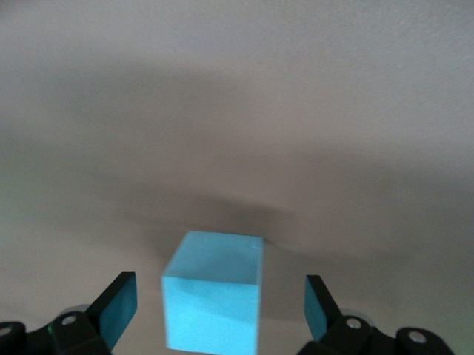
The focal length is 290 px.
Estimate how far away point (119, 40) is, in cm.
17.7
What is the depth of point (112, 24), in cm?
17.4
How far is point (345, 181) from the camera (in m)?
0.20
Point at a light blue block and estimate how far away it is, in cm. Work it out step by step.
Location: (211, 280)
Endpoints: (163, 290), (260, 296)
Size in pixels = √((260 − 163)² + (296 − 290)²) = 97 px
True size ≈ 5.9 cm
Distance from the camera = focal length × true size / size in pixels = 290 × 5.9 / 97 = 17.6 cm
